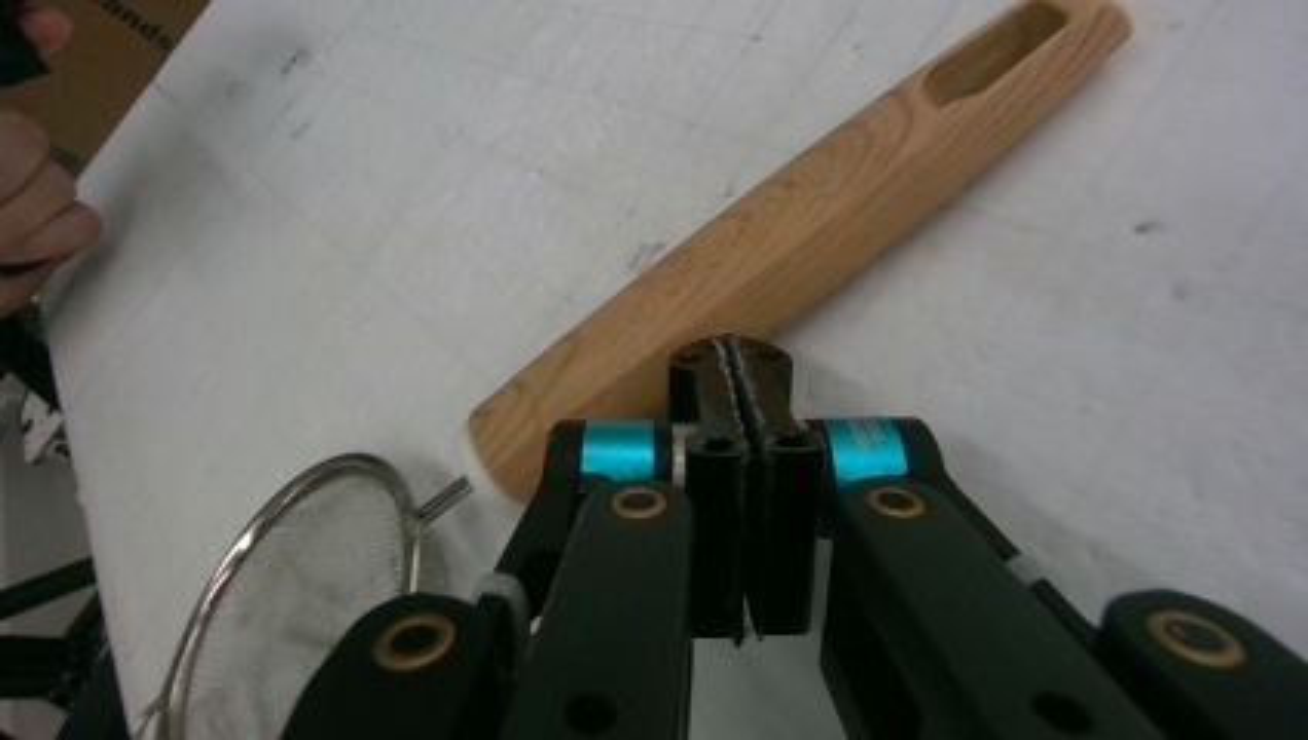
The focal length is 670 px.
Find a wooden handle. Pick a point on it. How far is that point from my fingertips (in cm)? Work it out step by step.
Where the fingertips would meet: at (706, 408), depth ≈ 11.2 cm
Wooden handle: at (815, 223), depth ≈ 10.5 cm
Ahead = object depth - fingertip depth = 10.5 - 11.2 = -0.7 cm
Right of the fingertips ≈ 1.7 cm
Down from the fingertips ≈ -2.9 cm
Straight-line distance = √(ahead² + right² + down²) = √((-0.7)² + 1.7² + (-2.9)²) = 3.4 cm
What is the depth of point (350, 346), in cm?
18.0
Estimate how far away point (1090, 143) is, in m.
0.101
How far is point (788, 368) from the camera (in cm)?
9.2
